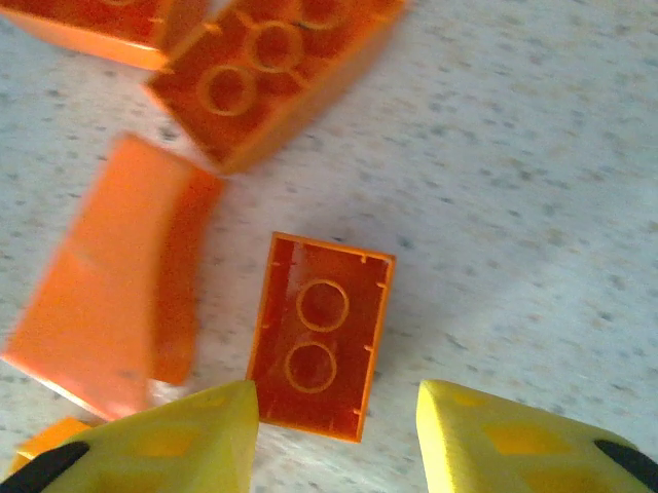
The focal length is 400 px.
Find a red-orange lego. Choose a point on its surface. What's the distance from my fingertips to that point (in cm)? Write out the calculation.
Where the fingertips would meet: at (336, 399), depth ≈ 9.3 cm
Red-orange lego: at (325, 290), depth ≈ 11.7 cm
Forward = object depth - fingertip depth = 11.7 - 9.3 = 2.4 cm
Right of the fingertips ≈ -0.3 cm
Down from the fingertips ≈ -2.3 cm
Straight-line distance = √(forward² + right² + down²) = √(2.4² + (-0.3)² + (-2.3)²) = 3.3 cm
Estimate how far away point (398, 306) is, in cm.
12.3
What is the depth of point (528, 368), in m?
0.121
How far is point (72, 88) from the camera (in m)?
0.127
